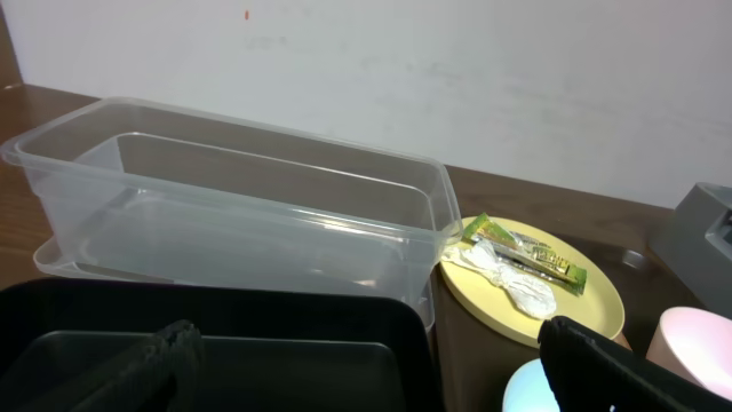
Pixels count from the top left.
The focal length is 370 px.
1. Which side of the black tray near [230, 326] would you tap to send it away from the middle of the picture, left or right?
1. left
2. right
2.
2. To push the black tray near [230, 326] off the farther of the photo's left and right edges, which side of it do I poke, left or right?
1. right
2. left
2.
